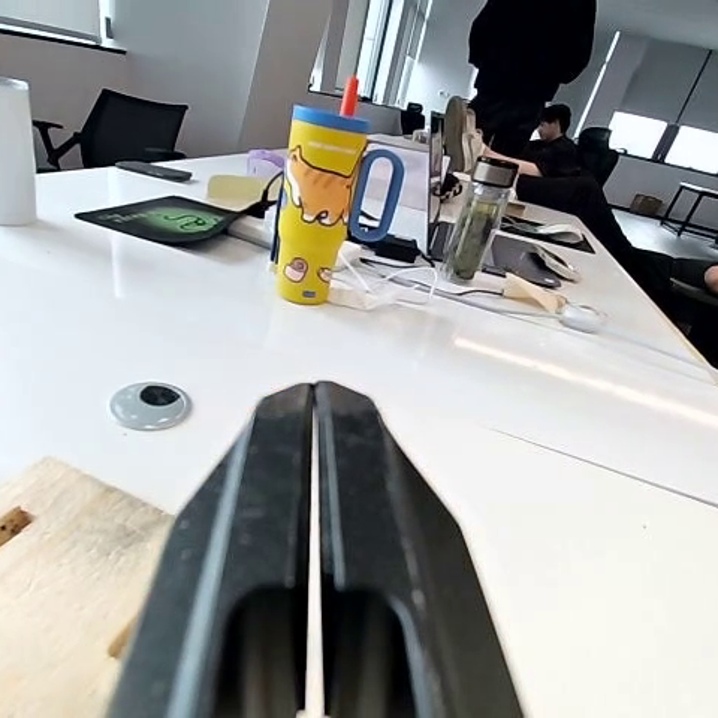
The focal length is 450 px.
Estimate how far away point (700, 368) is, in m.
0.596
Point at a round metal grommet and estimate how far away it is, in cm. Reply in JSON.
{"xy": [150, 404], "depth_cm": 33.6}
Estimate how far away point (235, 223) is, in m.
0.732
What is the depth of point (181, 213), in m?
0.811
